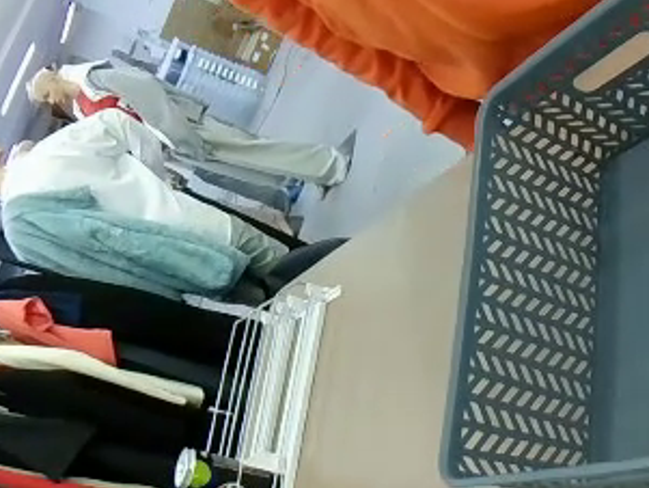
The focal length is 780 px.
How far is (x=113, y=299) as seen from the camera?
5.632 feet

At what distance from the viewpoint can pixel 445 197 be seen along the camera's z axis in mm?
885

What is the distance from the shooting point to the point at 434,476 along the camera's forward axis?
70.4cm

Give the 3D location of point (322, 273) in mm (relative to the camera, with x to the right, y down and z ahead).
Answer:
(-3, 43, 1166)

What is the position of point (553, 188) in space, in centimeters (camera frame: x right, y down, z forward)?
(17.4, -4.3, 57.9)

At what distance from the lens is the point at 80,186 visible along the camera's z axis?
161.2 centimetres

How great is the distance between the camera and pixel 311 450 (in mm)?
982

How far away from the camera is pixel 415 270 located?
886mm

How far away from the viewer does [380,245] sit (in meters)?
1.009

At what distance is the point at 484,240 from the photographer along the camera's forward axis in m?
0.527

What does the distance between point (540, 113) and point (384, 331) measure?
0.398m

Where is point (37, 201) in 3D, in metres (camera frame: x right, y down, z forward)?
(-0.614, -0.094, 1.596)

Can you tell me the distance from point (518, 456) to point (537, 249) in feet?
0.492

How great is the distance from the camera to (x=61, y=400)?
1484mm
